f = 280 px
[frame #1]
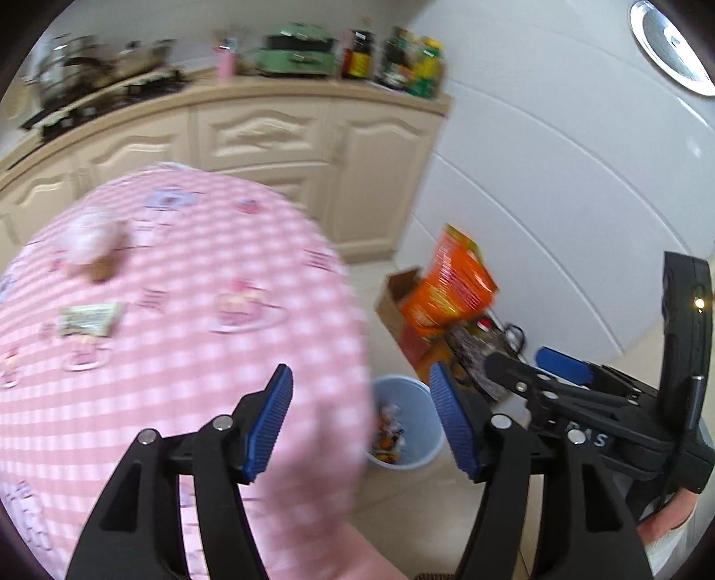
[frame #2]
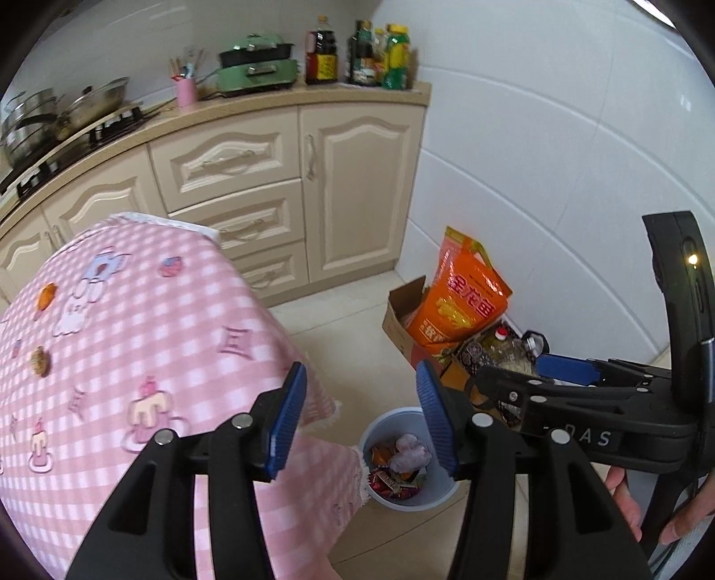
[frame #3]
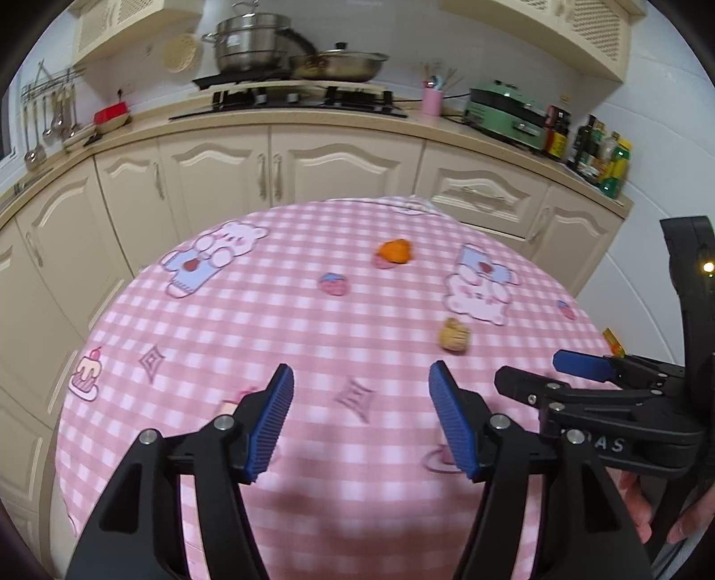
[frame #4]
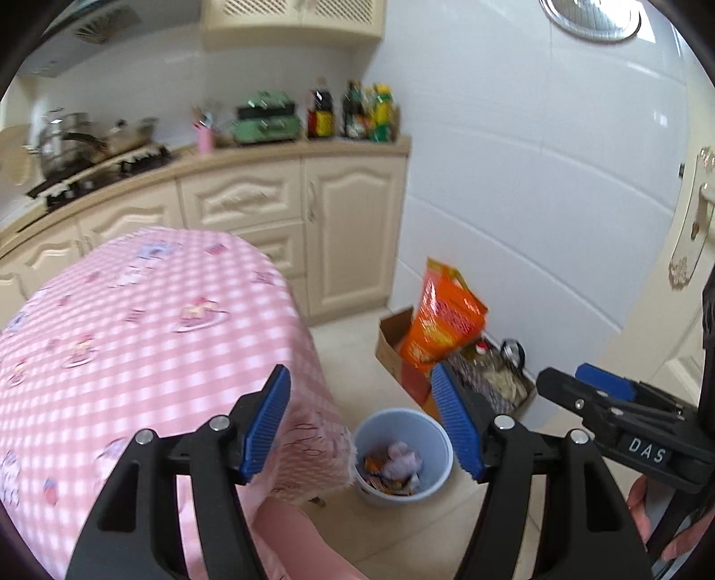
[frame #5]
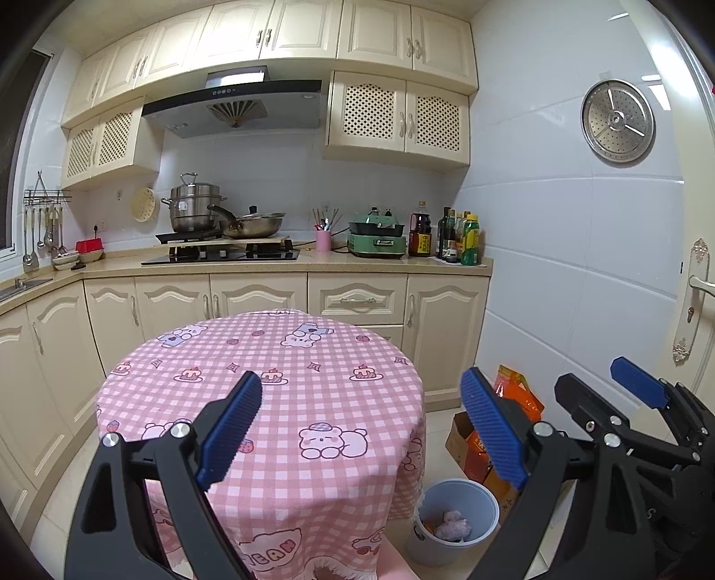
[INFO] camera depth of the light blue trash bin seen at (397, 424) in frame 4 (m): 0.674
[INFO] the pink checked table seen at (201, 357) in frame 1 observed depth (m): 0.167
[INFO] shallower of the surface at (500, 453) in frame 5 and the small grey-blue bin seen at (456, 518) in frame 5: surface at (500, 453) in frame 5
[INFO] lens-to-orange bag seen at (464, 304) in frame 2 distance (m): 0.785
